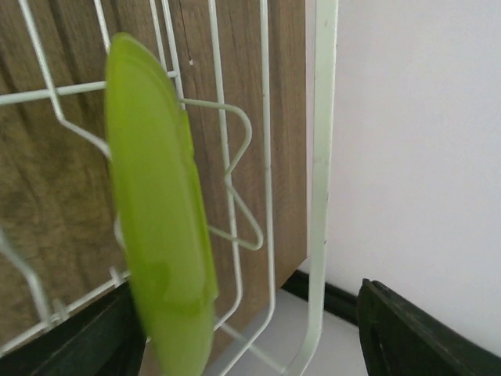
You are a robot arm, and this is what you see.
Up or down in the image: which way must the lime green plate at (157, 195) move to reach the rack at (326, 30)? Answer: up
To bring the lime green plate at (157, 195) to the rack at (326, 30), is the motion to the right or to the left in the image? Answer: right
Is the lime green plate at (157, 195) closer to the camera or farther from it than the rack at (326, 30)? Answer: closer
